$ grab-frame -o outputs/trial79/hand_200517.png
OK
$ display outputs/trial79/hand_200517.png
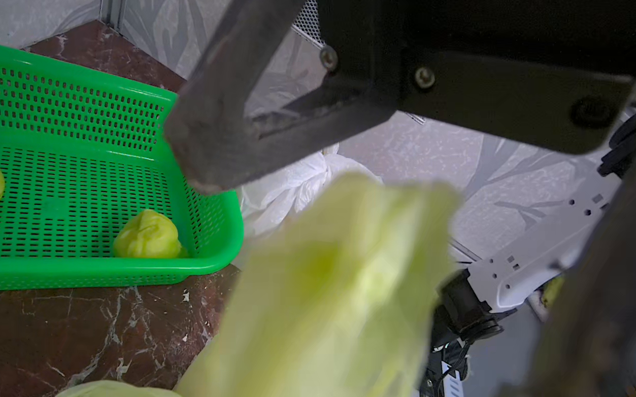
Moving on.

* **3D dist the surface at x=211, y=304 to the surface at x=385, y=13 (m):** 0.388
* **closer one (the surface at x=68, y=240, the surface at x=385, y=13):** surface at x=385, y=13
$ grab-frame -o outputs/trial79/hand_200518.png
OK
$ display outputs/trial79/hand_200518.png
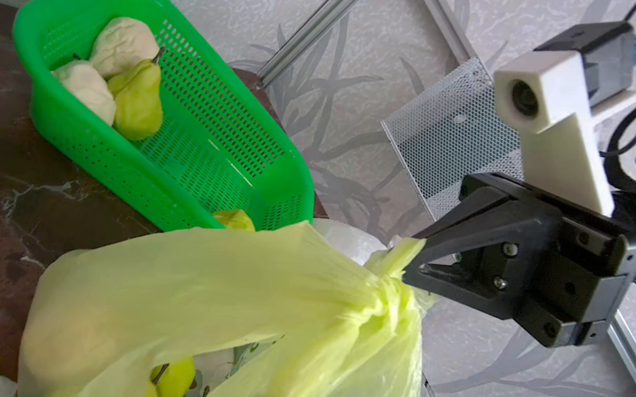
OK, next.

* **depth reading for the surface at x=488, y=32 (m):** 0.727
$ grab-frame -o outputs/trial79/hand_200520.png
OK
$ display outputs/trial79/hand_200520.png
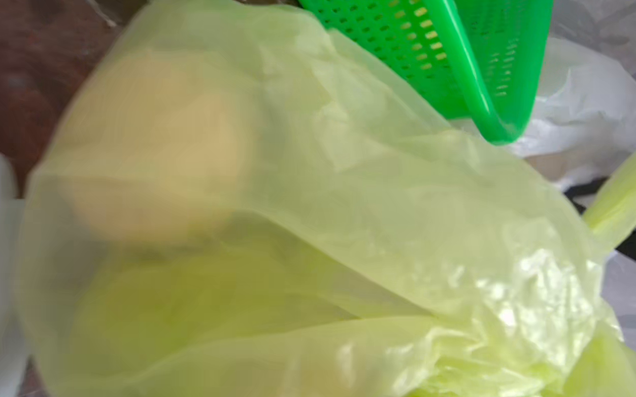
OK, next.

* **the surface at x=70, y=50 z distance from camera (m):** 0.144
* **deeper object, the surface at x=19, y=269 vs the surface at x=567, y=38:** surface at x=567, y=38
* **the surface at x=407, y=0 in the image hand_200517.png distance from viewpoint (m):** 0.099
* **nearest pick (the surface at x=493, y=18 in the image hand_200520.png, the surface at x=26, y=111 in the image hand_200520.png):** surface at x=26, y=111 in the image hand_200520.png
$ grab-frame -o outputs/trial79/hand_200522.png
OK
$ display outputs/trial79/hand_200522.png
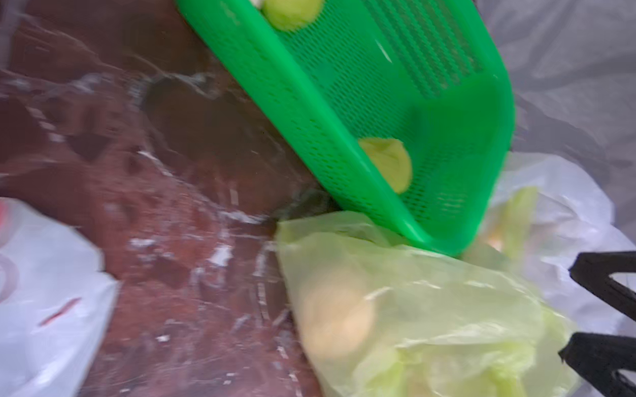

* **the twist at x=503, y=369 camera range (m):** 0.282
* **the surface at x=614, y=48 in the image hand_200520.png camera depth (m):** 0.588
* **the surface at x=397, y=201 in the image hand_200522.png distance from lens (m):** 0.291
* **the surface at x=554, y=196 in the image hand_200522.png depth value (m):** 0.393
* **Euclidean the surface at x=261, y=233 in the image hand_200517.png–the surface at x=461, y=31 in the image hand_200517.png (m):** 0.343
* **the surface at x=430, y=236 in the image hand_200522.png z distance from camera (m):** 0.310
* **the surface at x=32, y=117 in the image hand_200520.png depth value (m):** 0.130
